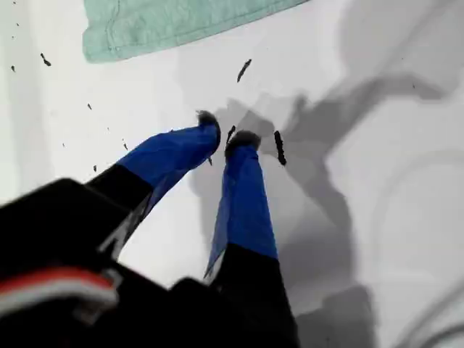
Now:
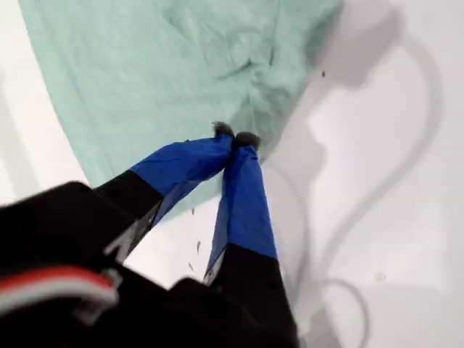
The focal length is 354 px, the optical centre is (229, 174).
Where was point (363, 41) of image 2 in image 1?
out of view
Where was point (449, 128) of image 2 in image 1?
out of view
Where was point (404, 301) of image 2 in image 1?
out of view
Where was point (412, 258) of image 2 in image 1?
out of view
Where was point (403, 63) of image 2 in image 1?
out of view
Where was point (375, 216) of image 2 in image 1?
out of view
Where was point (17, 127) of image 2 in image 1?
out of view
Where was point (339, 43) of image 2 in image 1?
out of view
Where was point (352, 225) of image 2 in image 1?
out of view
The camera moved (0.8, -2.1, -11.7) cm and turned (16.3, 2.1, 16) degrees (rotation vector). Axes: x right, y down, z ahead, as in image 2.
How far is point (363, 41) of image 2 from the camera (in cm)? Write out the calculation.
In image 1: out of view, so can't triangulate
Depth ≈ 21.4 cm
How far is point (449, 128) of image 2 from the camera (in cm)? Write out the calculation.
In image 1: out of view, so can't triangulate
Depth ≈ 20.5 cm
